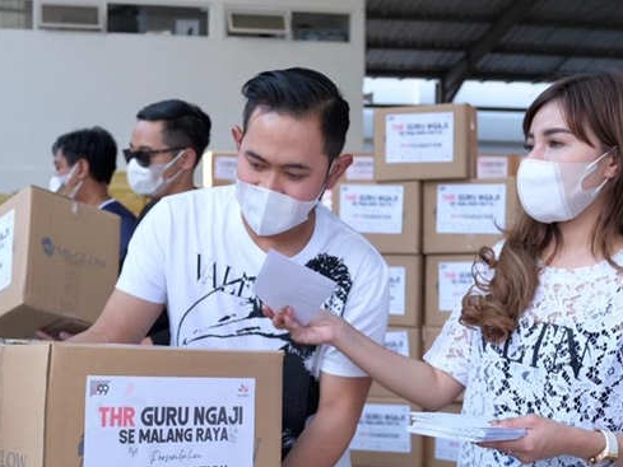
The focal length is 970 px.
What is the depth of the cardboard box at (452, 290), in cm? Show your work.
Edge pixels: (438, 255), (438, 327)
Physical span ≈ 31.9 cm
Apparent span = 327 - 255 = 72 px
Depth = focal length · physical span / apparent span = 970 · 31.9 / 72 = 429.8 cm
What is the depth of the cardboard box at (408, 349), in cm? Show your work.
Edge pixels: (407, 326), (389, 400)
Physical span ≈ 33.8 cm
Apparent span = √((407 - 389)² + (400 - 326)²) = 76 px
Depth = focal length · physical span / apparent span = 970 · 33.8 / 76 = 431.4 cm
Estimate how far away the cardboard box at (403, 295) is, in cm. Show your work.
Edge pixels: (403, 254), (405, 326)
Physical span ≈ 32.2 cm
Apparent span = √((405 - 403)² + (326 - 254)²) = 72 px
Depth = focal length · physical span / apparent span = 970 · 32.2 / 72 = 433.8 cm
